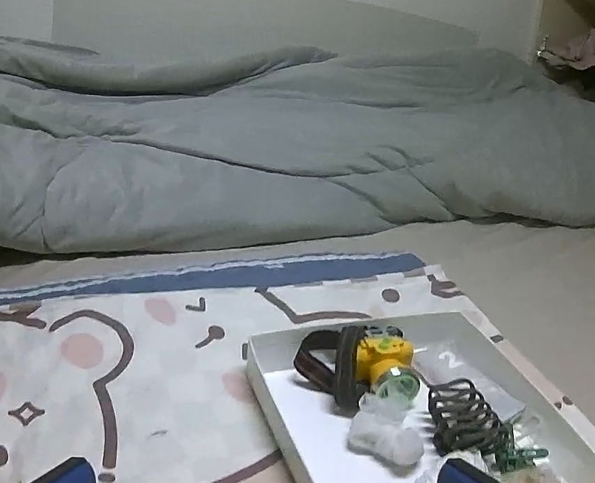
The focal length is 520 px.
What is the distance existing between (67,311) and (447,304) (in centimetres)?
48.2

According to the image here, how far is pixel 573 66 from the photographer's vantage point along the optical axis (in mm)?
1358

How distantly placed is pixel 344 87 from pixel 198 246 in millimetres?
543

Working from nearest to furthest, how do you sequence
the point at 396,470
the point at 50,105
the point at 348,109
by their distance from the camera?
the point at 396,470 < the point at 50,105 < the point at 348,109

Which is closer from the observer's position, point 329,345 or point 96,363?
point 96,363

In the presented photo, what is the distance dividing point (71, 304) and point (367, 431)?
1.155 ft

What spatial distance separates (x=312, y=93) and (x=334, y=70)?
0.321 ft

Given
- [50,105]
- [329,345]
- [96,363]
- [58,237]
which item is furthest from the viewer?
[50,105]

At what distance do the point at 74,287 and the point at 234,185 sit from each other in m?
0.291

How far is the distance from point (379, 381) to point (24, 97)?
731 millimetres

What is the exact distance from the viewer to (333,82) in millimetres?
1110

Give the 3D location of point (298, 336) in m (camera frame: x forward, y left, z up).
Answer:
(0.534, -0.002, -0.099)

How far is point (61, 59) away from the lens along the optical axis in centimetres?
87.3

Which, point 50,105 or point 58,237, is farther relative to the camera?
point 50,105

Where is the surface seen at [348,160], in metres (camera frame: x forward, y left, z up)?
(0.878, -0.087, 0.139)

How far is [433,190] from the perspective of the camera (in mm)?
946

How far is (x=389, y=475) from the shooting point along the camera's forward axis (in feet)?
1.386

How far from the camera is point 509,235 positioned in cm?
98.6

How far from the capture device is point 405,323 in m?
0.584

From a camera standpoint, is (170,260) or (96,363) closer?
(96,363)

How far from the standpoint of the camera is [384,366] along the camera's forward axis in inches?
19.70

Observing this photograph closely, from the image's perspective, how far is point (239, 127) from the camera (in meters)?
0.860

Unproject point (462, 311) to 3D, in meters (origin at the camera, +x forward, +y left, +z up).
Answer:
(0.667, -0.221, -0.087)
